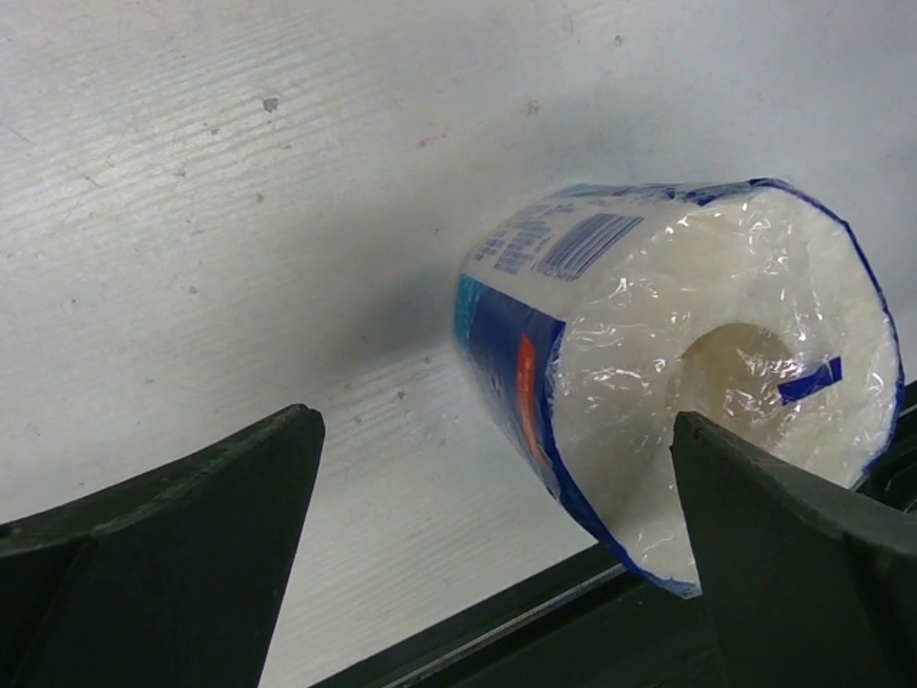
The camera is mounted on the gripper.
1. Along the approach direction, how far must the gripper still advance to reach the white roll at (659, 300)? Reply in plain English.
Something like 19 millimetres.
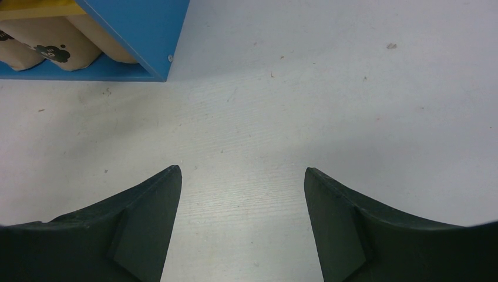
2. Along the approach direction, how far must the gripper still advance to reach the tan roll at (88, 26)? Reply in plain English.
Something like 229 millimetres.
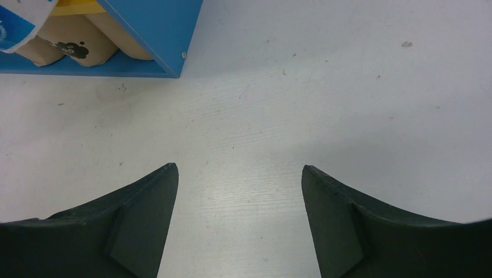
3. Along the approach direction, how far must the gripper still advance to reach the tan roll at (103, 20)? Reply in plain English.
Something like 237 millimetres.
